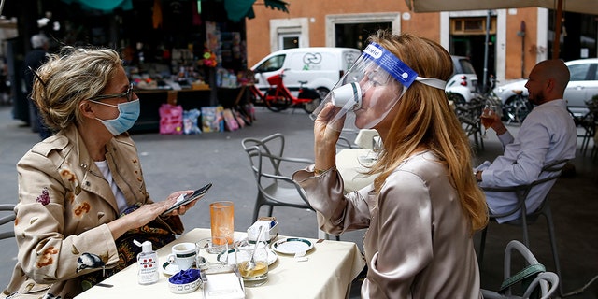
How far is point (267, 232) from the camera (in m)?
2.225
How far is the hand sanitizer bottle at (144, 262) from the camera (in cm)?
180.4
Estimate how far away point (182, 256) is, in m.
1.884
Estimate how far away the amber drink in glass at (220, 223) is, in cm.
221.3
